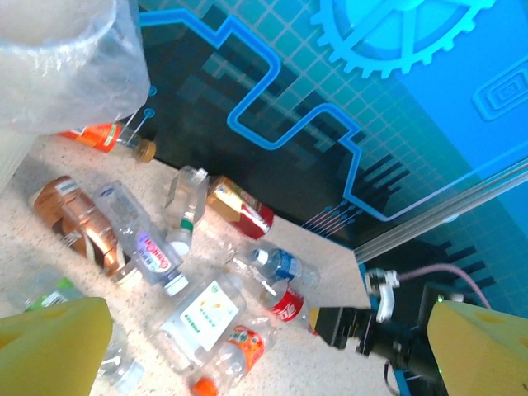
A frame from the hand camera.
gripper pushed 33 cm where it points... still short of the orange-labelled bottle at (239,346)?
no

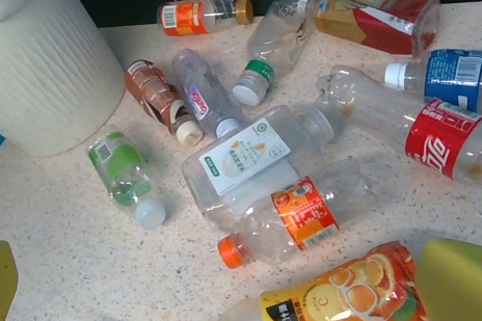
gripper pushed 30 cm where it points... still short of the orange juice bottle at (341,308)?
no

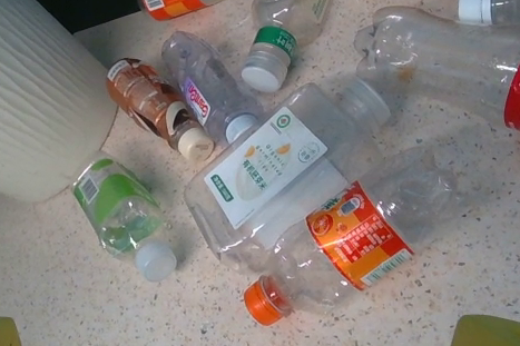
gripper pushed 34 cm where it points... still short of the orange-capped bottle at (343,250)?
no

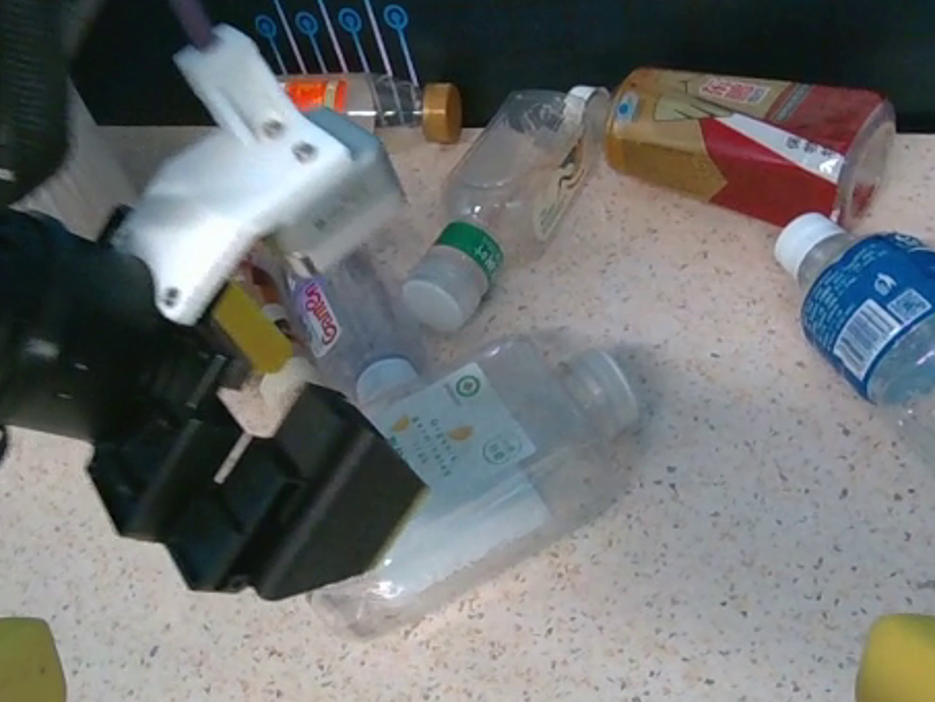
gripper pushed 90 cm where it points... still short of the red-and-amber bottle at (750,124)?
no

